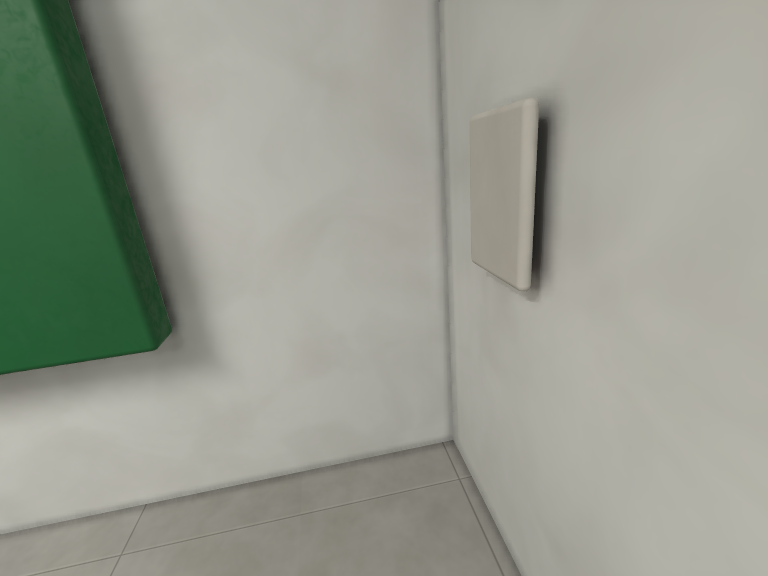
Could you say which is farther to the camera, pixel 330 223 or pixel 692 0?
pixel 330 223

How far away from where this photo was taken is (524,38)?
0.680 meters

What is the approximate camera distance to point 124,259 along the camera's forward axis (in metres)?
0.981

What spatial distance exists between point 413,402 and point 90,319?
1.115 metres

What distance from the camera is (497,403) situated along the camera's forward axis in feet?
3.450

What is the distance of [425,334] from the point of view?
1.394m

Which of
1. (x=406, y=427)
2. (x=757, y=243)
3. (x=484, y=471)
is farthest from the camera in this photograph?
(x=406, y=427)

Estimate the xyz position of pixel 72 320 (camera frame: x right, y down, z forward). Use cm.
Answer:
(-85.8, 9.0, 100.3)

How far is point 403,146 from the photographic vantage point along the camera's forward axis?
1164mm

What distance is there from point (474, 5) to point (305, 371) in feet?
3.950

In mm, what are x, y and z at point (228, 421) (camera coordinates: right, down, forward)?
(-583, 500, 1364)

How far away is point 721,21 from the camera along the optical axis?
1.188 feet

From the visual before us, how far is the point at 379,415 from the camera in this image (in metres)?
1.475

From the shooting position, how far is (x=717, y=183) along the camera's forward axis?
387mm

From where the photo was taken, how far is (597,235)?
0.569 meters

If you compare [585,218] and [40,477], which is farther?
[40,477]

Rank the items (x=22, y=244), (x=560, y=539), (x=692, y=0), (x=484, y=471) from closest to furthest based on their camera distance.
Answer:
1. (x=692, y=0)
2. (x=560, y=539)
3. (x=22, y=244)
4. (x=484, y=471)

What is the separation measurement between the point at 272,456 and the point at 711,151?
1554 mm

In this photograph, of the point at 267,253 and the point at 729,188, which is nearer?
the point at 729,188

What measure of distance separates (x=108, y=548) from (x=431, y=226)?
157.5cm

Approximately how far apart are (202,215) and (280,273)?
0.293 m

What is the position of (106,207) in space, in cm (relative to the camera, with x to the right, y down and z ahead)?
(-71.3, -20.7, 93.4)

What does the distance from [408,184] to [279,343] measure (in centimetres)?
71.3
